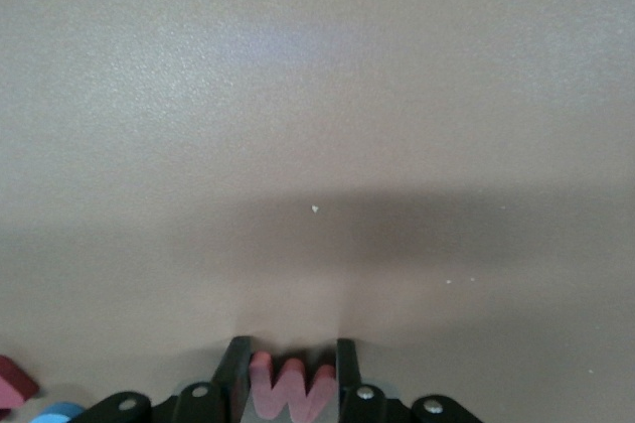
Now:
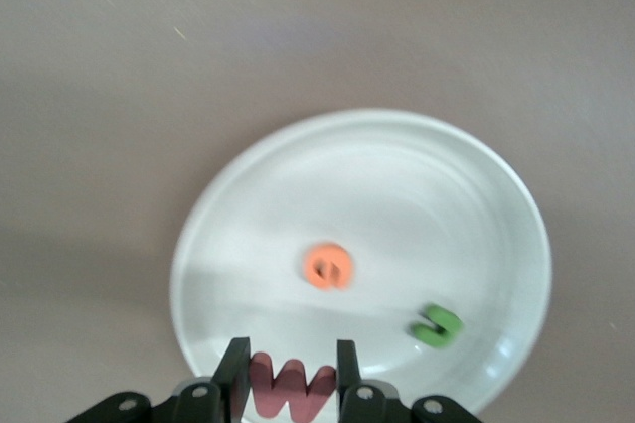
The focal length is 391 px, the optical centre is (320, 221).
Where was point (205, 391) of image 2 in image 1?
on the gripper
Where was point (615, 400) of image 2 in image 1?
out of view
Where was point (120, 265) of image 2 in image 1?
[605, 210]
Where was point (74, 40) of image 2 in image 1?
out of view
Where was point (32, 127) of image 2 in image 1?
[475, 40]
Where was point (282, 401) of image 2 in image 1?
moved
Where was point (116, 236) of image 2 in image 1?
[598, 167]
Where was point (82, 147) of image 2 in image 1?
[543, 48]
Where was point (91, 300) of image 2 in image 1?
[568, 277]
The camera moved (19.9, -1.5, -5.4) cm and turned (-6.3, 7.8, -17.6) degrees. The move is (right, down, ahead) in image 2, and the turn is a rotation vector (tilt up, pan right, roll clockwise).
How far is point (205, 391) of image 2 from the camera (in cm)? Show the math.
Match in image 1: it moves with the camera, so can't triangulate
Estimated depth ≈ 11.7 cm
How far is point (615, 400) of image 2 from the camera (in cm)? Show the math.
Match in image 1: out of view, so can't triangulate
Estimated depth ≈ 26.8 cm
